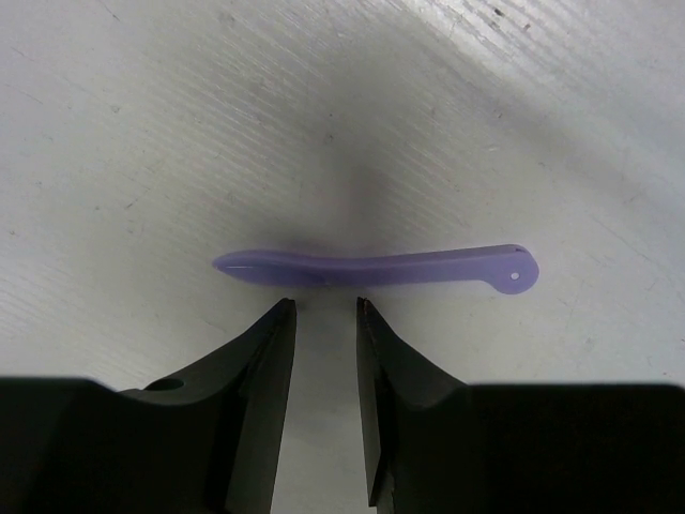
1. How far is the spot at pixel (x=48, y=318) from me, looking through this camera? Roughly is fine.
Roughly 16 centimetres.
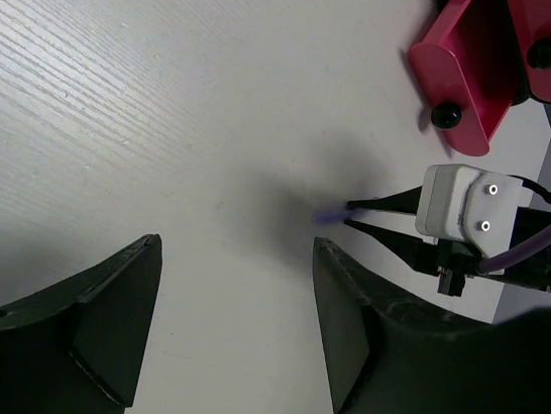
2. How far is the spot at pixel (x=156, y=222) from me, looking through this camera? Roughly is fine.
Roughly 25 centimetres.
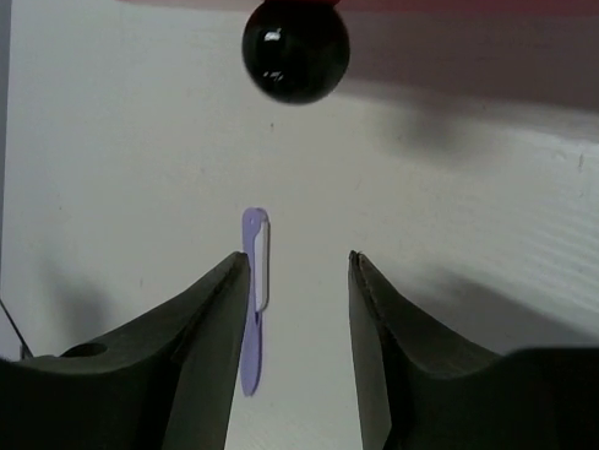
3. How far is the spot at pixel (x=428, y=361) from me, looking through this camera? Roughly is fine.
Roughly 7 centimetres.
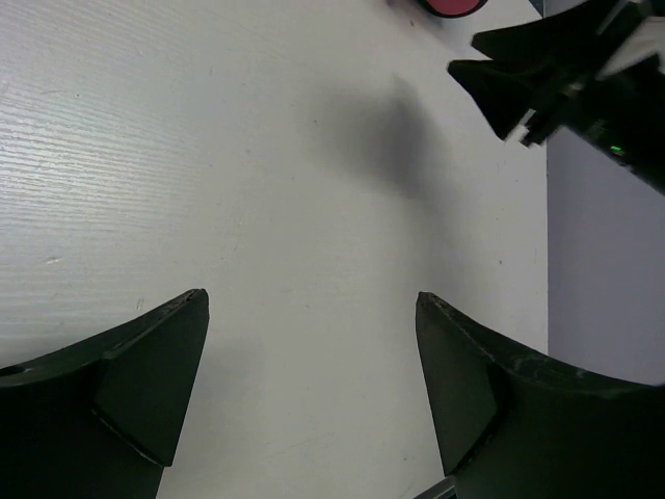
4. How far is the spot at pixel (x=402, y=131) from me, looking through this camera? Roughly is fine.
Roughly 40 centimetres.
